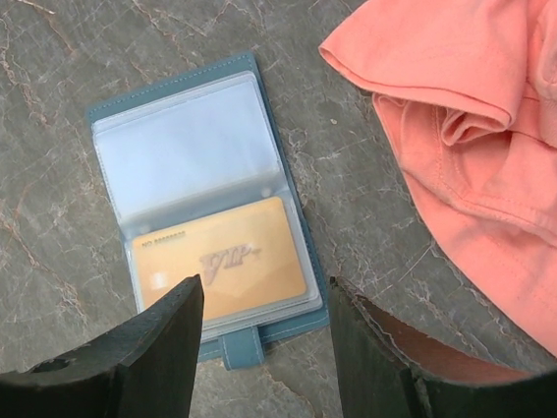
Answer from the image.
(1) Reading the image from its top edge downward, does the wallet come before the card at 232,246?
Solution: Yes.
(2) Which way should the camera turn, left or right, for the wallet to leave the frame before whatever is at the centre of the current view does?
Solution: Right.
